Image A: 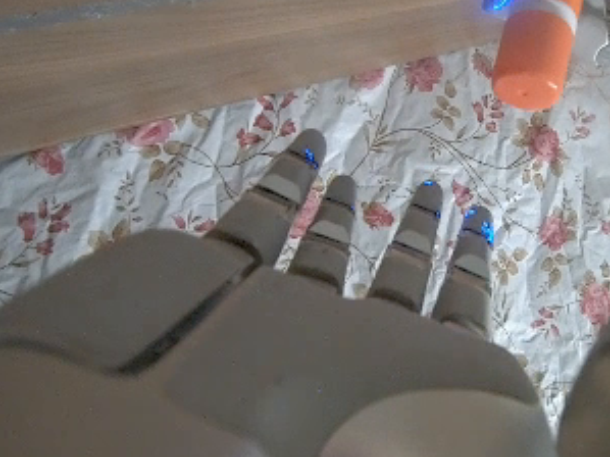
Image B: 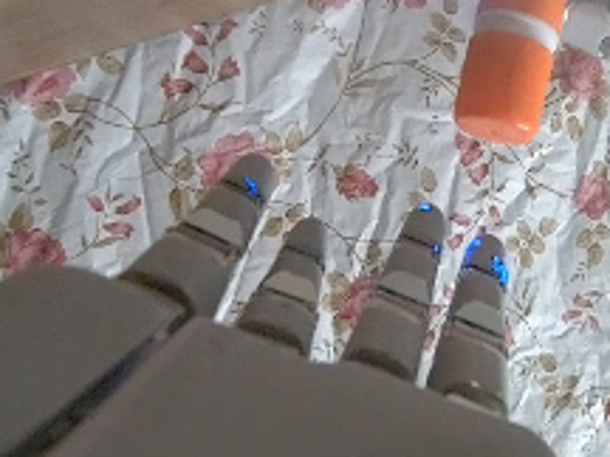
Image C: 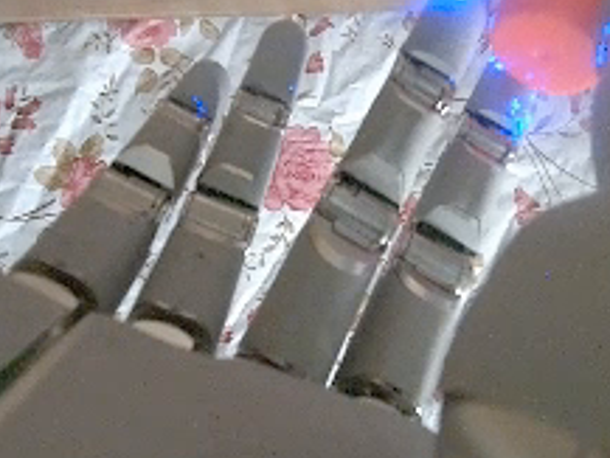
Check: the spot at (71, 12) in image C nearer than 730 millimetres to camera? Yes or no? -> yes
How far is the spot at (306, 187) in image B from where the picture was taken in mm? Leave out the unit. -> 659
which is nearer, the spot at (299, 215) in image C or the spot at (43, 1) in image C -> spot at (43, 1) in image C
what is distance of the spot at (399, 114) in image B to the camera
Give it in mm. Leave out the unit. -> 652
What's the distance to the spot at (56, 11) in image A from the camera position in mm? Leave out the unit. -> 357
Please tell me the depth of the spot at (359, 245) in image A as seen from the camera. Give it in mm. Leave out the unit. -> 627
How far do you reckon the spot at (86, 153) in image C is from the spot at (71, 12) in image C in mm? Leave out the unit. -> 115
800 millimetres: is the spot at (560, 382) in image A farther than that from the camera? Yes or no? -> no
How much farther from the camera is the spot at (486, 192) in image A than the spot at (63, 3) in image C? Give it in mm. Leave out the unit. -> 88
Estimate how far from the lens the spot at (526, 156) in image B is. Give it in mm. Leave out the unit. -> 653
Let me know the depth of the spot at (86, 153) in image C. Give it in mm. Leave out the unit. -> 583
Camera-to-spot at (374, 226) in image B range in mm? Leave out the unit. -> 656
